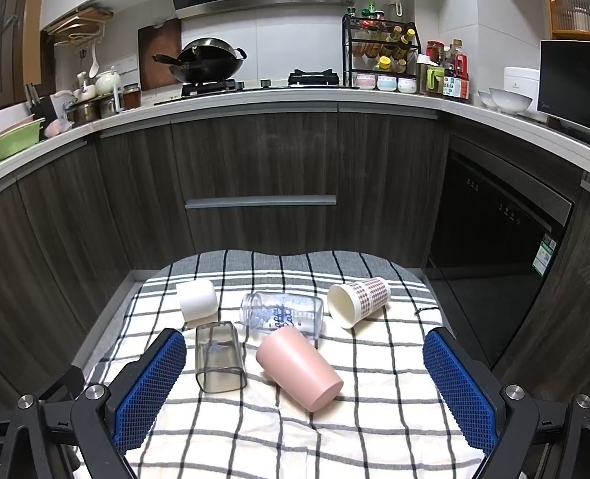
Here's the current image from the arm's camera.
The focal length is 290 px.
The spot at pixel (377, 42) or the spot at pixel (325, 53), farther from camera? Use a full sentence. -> Out of the spot at pixel (377, 42) and the spot at pixel (325, 53), the one further from the camera is the spot at pixel (325, 53).
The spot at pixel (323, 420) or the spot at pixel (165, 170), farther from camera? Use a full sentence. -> Out of the spot at pixel (323, 420) and the spot at pixel (165, 170), the one further from the camera is the spot at pixel (165, 170).
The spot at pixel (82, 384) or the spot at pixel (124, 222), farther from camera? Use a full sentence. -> Out of the spot at pixel (82, 384) and the spot at pixel (124, 222), the one further from the camera is the spot at pixel (124, 222).
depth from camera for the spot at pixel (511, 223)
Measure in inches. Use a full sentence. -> Looking through the camera, the spot at pixel (511, 223) is about 22.5 inches away.
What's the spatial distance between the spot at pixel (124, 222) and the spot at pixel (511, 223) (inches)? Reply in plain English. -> Straight-line distance, the spot at pixel (124, 222) to the spot at pixel (511, 223): 56.5 inches.
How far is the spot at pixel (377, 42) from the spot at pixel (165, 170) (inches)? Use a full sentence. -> The spot at pixel (165, 170) lies at a distance from the spot at pixel (377, 42) of about 42.0 inches.
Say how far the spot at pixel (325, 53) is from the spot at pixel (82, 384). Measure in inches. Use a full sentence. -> The spot at pixel (325, 53) and the spot at pixel (82, 384) sit about 61.6 inches from each other.
